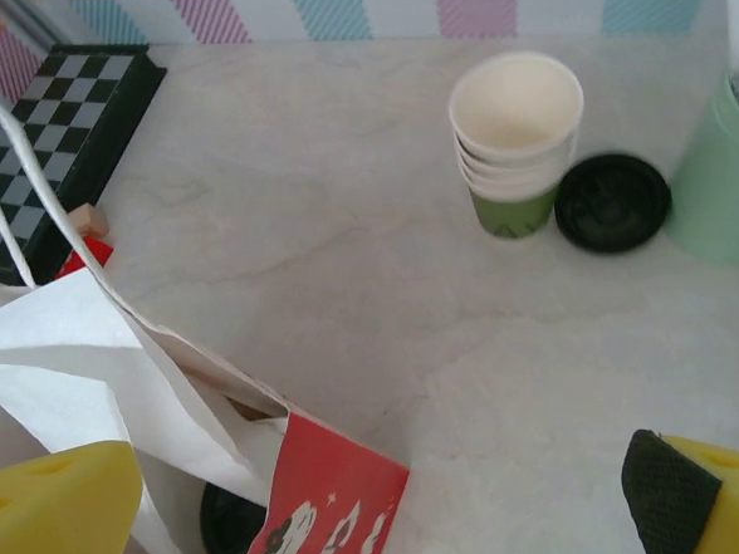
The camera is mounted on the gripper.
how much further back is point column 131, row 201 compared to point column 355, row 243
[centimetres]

10.6 cm

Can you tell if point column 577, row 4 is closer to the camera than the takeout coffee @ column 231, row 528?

No

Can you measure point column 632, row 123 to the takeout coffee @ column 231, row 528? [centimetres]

49.2 cm

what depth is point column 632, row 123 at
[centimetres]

47.9 cm

